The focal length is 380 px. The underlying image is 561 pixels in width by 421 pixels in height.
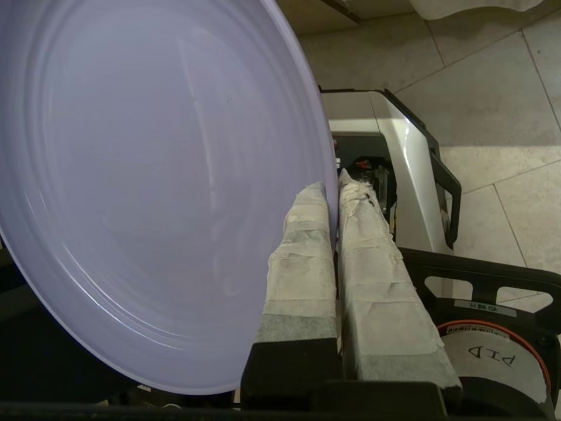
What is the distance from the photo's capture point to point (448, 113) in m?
0.96

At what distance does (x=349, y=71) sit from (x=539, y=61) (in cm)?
46.7

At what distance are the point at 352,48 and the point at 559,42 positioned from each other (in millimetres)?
493

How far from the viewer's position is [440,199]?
0.82 meters

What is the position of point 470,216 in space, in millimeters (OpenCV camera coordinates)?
(521, 17, 995)

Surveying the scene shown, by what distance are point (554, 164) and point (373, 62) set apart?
0.53 metres

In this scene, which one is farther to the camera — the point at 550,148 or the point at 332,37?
the point at 332,37

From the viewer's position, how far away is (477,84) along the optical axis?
909mm

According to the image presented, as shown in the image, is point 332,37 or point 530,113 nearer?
point 530,113

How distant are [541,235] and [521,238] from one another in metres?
0.05

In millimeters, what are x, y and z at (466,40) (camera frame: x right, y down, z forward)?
(459, -419, 897)

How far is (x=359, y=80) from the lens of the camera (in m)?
1.05

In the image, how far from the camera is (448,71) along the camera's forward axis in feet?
3.06

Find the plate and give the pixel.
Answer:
(148, 187)

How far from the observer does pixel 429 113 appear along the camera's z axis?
0.98 meters

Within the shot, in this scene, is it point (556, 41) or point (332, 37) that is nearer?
point (556, 41)

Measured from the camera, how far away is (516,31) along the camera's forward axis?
0.84 metres

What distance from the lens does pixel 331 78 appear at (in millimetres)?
1088
